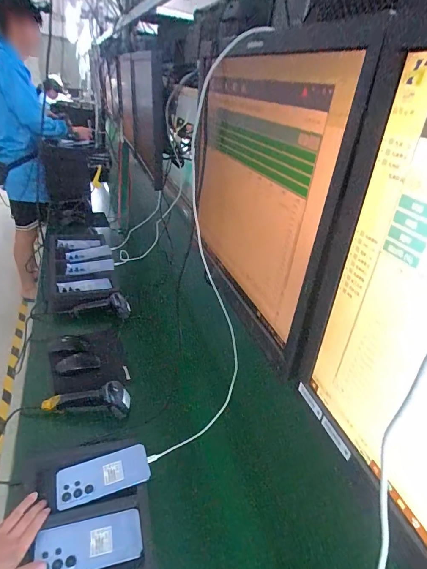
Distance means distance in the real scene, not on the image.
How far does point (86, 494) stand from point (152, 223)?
89.8 cm

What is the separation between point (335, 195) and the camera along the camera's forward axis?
27.0 centimetres

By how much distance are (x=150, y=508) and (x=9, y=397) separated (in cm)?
122.3

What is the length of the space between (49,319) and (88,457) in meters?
0.501

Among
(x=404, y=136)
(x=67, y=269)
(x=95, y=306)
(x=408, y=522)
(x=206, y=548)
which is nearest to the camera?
(x=404, y=136)

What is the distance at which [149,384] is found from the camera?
2.845 ft

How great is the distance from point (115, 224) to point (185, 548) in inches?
55.97

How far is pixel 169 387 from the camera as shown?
2.760 ft

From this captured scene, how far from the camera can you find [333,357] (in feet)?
0.965

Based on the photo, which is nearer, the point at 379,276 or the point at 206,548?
the point at 379,276

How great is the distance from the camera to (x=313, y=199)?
0.299 metres

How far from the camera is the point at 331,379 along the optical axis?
30.1 centimetres

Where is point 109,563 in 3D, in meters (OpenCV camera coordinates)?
(-0.167, 0.450, 0.519)

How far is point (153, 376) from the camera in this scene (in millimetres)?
884

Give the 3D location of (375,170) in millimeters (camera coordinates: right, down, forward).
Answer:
(108, -76, 228)

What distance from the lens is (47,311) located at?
1033mm

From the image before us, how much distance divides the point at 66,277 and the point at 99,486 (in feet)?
2.413

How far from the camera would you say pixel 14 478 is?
0.623m

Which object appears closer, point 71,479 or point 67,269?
point 71,479

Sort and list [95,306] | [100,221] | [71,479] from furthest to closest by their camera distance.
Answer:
[100,221]
[95,306]
[71,479]

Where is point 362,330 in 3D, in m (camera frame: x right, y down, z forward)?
(0.114, 0.036, 0.257)

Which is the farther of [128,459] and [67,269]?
[67,269]

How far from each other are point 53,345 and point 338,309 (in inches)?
32.40
